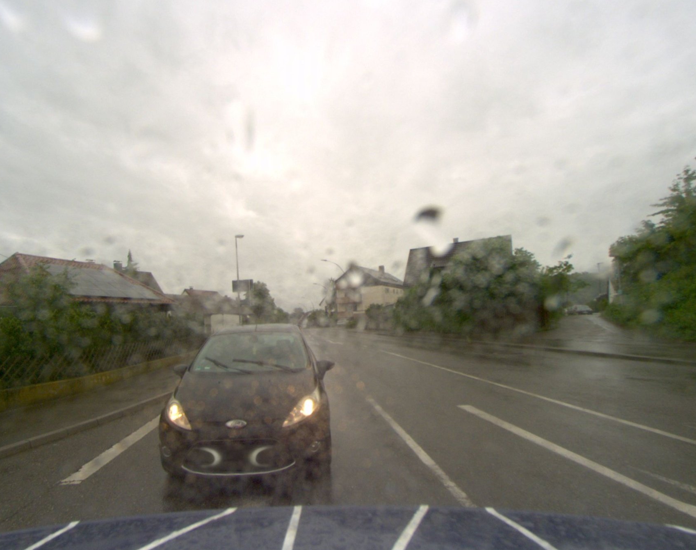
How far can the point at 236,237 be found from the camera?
27661 mm

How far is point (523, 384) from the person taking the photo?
8.88 meters

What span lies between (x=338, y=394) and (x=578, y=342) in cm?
1319

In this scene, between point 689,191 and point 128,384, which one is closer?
point 128,384

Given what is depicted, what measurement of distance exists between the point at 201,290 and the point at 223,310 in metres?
37.0

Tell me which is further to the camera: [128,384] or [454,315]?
[454,315]

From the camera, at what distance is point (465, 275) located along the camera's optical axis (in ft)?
74.7

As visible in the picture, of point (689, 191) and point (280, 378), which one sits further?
point (689, 191)

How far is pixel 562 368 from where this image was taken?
35.8ft

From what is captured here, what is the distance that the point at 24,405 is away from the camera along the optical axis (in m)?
5.86

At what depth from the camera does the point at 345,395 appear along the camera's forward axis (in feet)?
24.6

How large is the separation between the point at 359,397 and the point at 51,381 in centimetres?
622

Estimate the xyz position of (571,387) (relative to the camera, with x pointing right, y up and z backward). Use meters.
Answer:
(4.72, -2.46, -8.57)

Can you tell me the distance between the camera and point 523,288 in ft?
70.6

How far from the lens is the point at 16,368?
598cm

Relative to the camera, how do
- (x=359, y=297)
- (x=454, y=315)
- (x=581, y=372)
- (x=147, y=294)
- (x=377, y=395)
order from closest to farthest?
(x=377, y=395)
(x=581, y=372)
(x=147, y=294)
(x=454, y=315)
(x=359, y=297)

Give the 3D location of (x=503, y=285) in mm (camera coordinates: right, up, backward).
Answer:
(8195, -691, -21692)

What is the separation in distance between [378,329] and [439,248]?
11.4 m

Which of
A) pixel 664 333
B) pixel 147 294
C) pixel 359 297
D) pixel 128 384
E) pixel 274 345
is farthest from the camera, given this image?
pixel 359 297

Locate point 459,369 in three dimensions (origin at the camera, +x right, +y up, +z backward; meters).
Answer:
(3.15, -2.78, -11.16)

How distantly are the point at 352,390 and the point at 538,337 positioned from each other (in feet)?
48.3

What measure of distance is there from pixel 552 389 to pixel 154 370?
10.1 m

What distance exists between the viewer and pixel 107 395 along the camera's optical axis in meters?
7.47
